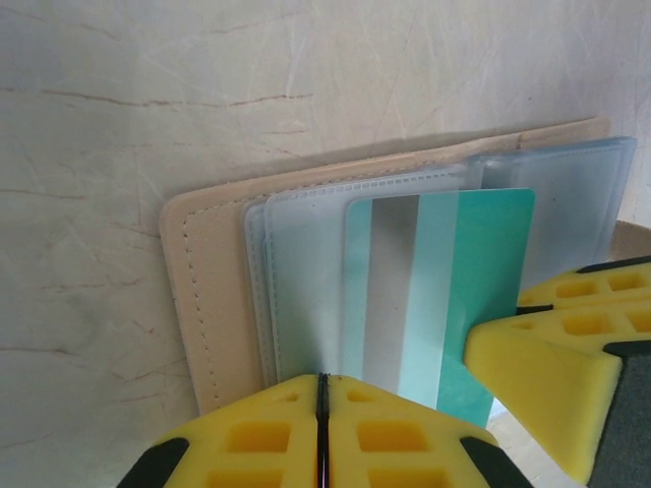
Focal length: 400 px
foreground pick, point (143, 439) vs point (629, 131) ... Point (143, 439).
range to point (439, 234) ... 95 millimetres.
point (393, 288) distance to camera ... 96 millimetres.
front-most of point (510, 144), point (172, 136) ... Point (172, 136).
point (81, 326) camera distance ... 68 millimetres.
